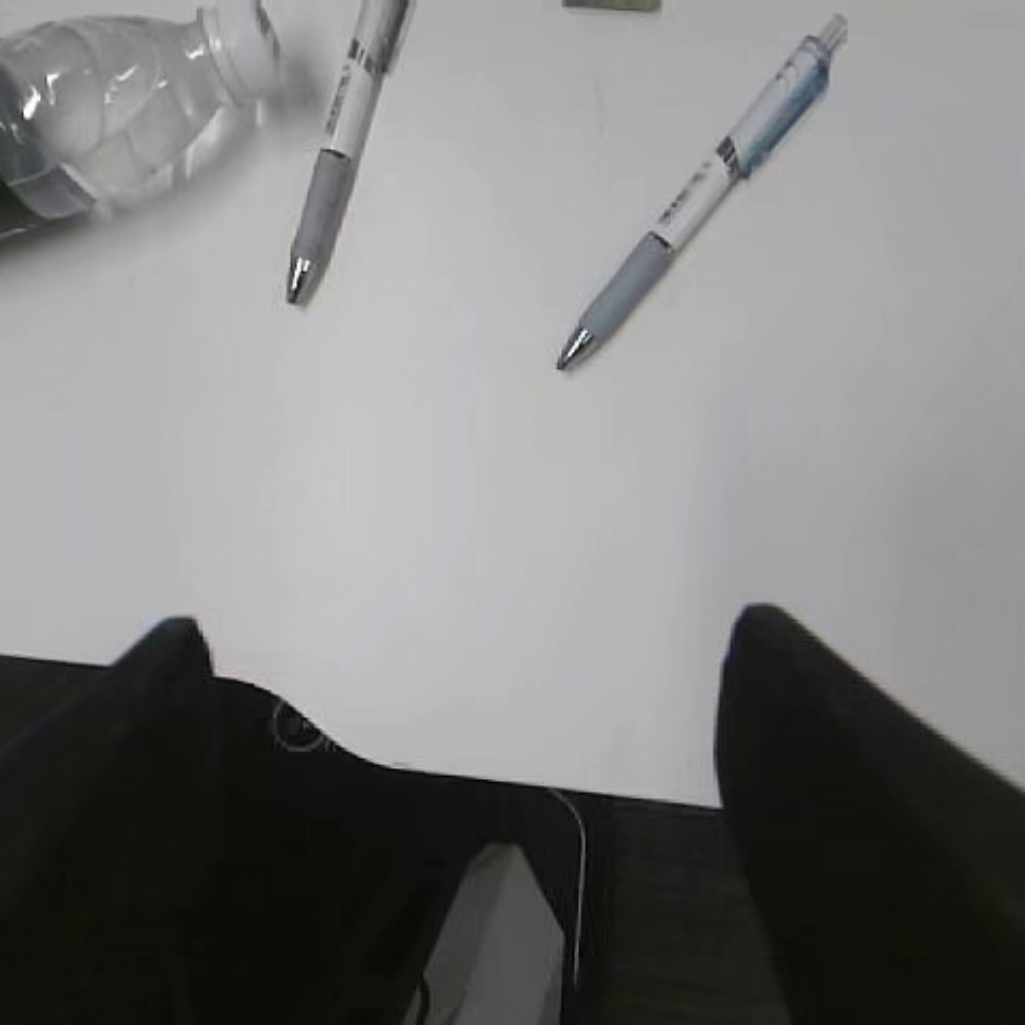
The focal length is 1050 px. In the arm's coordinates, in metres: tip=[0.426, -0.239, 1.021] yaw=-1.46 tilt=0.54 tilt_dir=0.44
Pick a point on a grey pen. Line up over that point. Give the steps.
Grey pen: at (801, 80)
Spot straight below the gripper: (590, 601)
Offset right in the image ≈ 0.072 m
Offset up in the image ≈ 0.169 m
Image right, in the arm's axes = (cos(yaw), sin(yaw)) = (cos(-1.46), sin(-1.46)) = (0.111, -0.994)
Image up, in the arm's axes = (-sin(yaw), cos(yaw)) = (0.994, 0.111)
Move = offset right * image right + offset up * image up = 0.072 * (0.111, -0.994) + 0.169 * (0.994, 0.111) = (0.176, -0.053) m
New position = tip + move = (0.426, -0.239) + (0.176, -0.053) = (0.602, -0.292) m
Length of the move = sqrt(0.176^2 + (-0.053)^2) = 0.184 m
Lined up before moving (within 0.02 m)? 0.184 >= 0.02, so no
